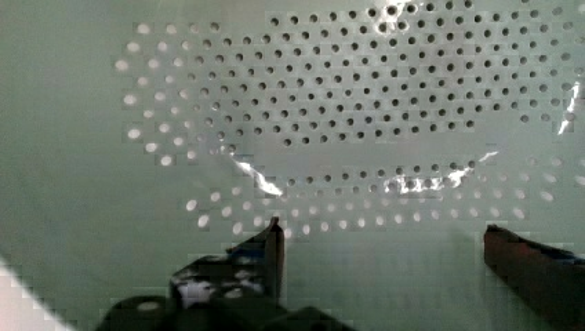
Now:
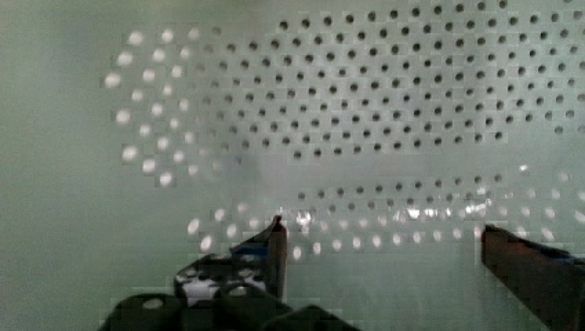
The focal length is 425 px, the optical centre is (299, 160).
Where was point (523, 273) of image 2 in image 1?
on the gripper
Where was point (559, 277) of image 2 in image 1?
on the gripper
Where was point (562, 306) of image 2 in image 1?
on the gripper
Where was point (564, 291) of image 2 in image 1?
on the gripper
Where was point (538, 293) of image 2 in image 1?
on the gripper
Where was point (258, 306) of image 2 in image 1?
on the gripper
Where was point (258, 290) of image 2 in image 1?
on the gripper
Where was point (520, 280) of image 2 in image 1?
on the gripper
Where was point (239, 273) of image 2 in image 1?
on the gripper
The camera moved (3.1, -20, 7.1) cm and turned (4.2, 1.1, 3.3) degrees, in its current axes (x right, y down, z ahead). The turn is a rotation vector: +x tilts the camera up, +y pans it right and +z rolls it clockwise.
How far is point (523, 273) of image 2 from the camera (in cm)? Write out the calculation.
Match in image 1: it moves with the camera, so can't triangulate
Depth ≈ 14.3 cm
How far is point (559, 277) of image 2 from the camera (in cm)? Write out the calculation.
Match in image 1: it moves with the camera, so can't triangulate
Depth ≈ 12.3 cm
